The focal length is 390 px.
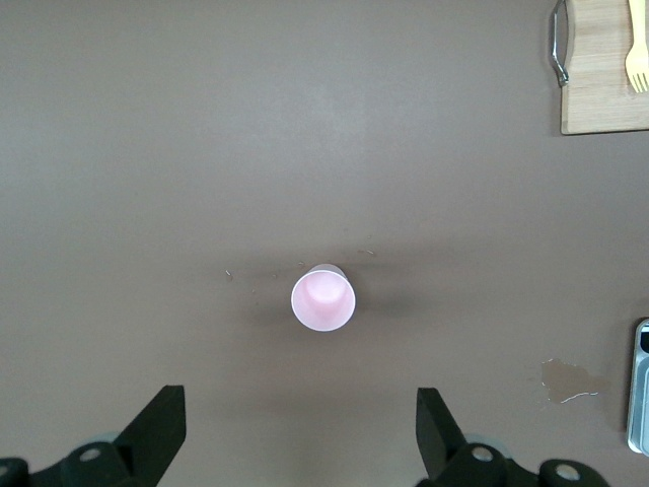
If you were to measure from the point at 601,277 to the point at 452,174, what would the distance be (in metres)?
0.259

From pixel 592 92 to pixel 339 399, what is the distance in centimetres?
53.8

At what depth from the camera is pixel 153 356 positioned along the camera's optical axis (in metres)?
0.585

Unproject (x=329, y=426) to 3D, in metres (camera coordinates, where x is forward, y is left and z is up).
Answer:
(0.600, -0.002, -0.274)

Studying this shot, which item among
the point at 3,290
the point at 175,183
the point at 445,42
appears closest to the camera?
the point at 445,42

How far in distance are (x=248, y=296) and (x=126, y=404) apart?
0.867ft

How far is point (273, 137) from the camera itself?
521 mm

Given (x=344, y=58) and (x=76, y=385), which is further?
(x=76, y=385)

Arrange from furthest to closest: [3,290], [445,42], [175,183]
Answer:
[3,290], [175,183], [445,42]

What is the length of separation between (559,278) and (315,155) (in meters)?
0.379

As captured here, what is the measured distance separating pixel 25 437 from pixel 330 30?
0.758 meters

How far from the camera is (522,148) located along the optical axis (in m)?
0.515

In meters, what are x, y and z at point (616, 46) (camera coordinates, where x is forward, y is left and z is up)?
(0.480, -0.354, 0.248)

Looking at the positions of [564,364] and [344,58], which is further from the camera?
[564,364]

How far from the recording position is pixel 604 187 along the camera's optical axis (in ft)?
1.712

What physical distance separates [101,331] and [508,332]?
0.596 m

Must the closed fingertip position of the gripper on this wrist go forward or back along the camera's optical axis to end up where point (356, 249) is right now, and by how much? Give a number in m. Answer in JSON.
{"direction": "forward", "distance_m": 0.382}

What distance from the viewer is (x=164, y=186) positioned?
536mm

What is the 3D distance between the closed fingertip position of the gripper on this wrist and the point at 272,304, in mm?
408

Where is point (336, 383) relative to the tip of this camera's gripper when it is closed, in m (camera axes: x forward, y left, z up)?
(0.422, -0.023, -0.139)

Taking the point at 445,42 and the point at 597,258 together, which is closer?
the point at 445,42

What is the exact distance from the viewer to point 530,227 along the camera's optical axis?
535 millimetres

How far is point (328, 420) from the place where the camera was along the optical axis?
59.8 centimetres

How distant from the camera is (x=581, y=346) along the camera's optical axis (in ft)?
1.855

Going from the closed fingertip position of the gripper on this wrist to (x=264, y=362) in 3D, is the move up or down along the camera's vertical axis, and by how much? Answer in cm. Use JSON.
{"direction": "down", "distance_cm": 10.8}

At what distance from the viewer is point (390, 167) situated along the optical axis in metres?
0.525

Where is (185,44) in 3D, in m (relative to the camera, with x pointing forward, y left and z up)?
(0.501, 0.183, 0.262)
